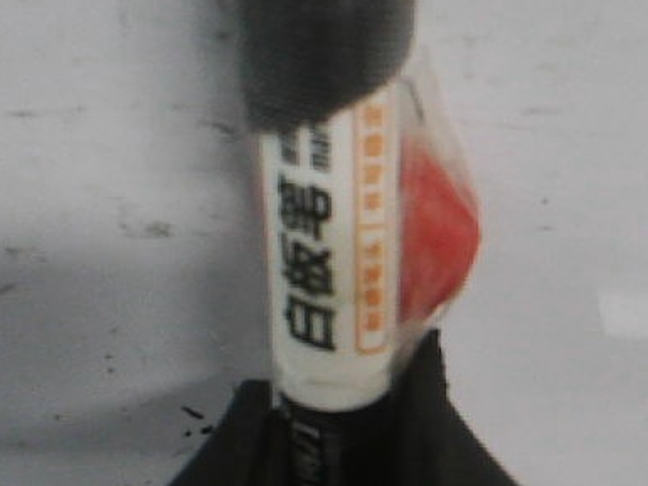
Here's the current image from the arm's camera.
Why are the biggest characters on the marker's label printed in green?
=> They aren't green; the biggest characters on the label are black.
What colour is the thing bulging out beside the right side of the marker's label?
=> Bright red
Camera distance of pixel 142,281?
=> About 12.6 cm
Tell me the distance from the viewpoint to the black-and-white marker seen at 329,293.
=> About 9.8 cm
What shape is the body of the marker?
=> It is a long, straight cylinder.
